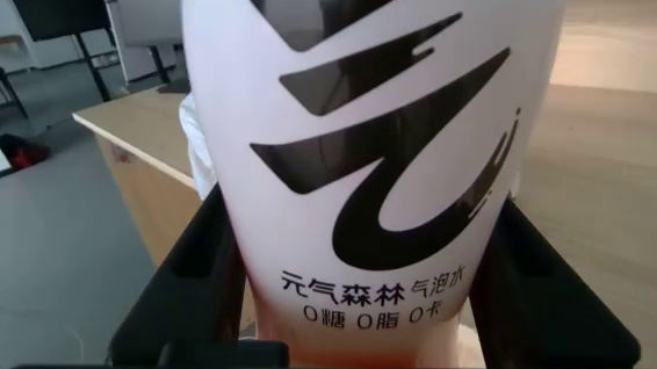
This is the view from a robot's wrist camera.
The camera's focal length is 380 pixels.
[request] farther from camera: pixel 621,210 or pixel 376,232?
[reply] Pixel 621,210 is further away.
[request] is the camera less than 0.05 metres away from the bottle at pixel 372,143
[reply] No
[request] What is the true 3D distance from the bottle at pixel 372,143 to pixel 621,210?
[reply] Close to 0.364 metres.
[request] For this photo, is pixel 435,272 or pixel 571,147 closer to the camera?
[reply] Looks like pixel 435,272.
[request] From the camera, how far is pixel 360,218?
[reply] That's 0.069 metres.
